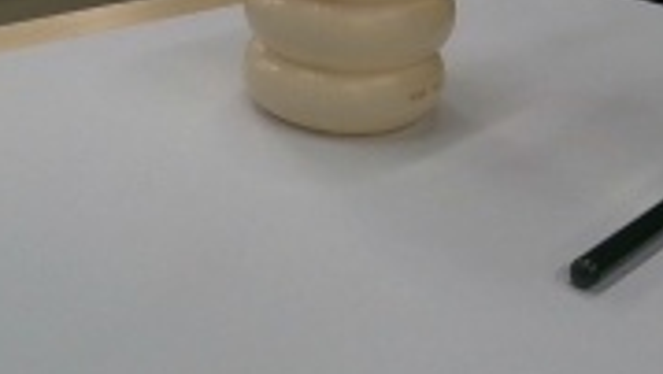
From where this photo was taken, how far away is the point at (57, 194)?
326 millimetres.
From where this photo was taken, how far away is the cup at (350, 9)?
363 millimetres.
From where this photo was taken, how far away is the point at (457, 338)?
268 millimetres.
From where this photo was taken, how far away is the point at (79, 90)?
418 millimetres.
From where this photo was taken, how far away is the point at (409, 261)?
305 millimetres.
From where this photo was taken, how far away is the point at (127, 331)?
255 millimetres.
